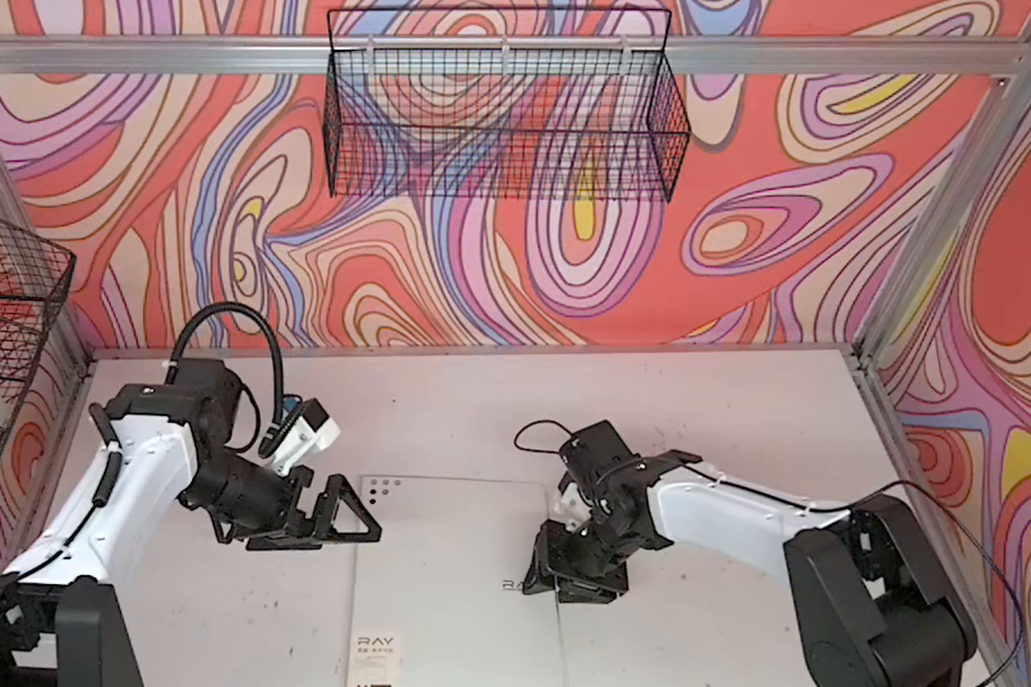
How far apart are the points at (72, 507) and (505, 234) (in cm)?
75.8
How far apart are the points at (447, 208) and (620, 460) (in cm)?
46.4
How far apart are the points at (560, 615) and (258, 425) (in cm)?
41.5
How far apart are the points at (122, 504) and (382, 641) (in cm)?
43.7
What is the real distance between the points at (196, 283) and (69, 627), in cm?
80.0
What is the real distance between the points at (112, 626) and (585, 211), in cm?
85.1
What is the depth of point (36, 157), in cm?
101.7
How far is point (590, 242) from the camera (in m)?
1.152
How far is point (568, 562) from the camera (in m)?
0.883
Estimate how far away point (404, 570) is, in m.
0.984
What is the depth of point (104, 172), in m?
1.038
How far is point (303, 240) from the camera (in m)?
1.135
